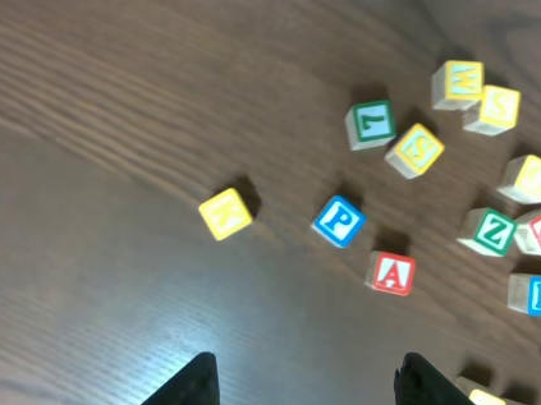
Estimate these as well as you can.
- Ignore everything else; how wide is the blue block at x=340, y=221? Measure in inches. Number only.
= 1.2
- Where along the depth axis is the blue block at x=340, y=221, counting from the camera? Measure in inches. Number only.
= 12.6
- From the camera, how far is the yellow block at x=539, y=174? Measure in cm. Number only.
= 33.0
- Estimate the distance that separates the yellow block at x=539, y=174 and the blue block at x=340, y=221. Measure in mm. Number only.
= 164
